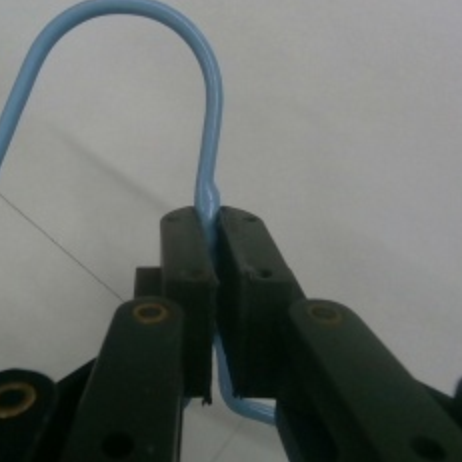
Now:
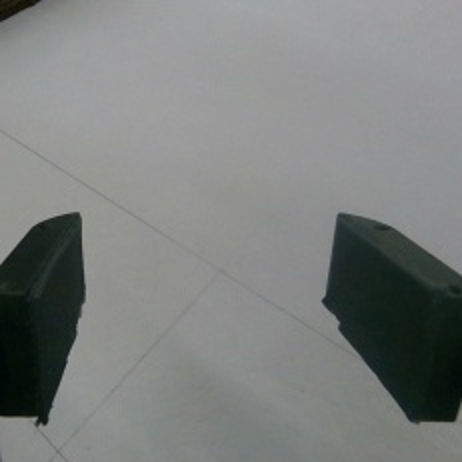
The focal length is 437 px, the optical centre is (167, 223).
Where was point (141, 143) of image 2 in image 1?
[138, 177]
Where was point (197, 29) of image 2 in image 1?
out of view
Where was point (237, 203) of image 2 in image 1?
hidden
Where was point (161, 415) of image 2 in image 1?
out of view
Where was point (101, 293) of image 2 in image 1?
hidden
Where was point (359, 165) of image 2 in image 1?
[430, 241]
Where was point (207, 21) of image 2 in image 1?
out of view
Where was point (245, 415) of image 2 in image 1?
out of view
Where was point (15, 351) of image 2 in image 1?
on the gripper
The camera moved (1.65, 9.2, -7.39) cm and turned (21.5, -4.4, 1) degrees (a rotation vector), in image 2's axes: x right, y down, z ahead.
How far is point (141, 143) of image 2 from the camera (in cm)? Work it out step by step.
Match in image 1: (138, 177)
Lens distortion: small
With the camera's turn undone = (138, 177) rotated by (-21.5, 4.4, -1) degrees = (172, 344)
Disparity in y = 344 - 143 = 201 px
Pixels from centre = 344 - 223 = 121 px
Depth = (focal length * move down - pixels from centre * move ahead) / disparity = (437 * 9.2 - 121 * (-7.39)) / 201 = (4020.4 - (-894.19)) / 201 = 4914.59 / 201 = 24.5 cm
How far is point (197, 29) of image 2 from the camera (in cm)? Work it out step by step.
Match in image 1: out of view, so can't triangulate
Depth by eye ~ 31.3 cm
